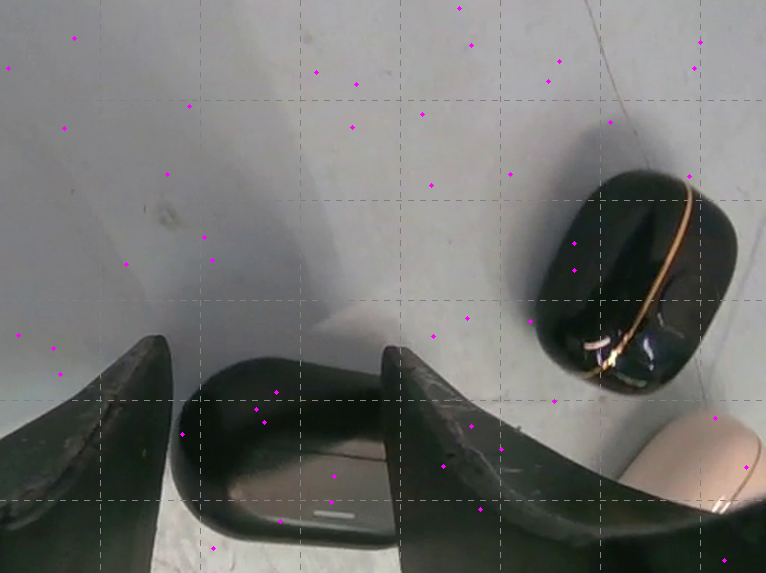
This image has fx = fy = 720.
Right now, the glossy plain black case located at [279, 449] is 1.8 centimetres from the gripper tips.
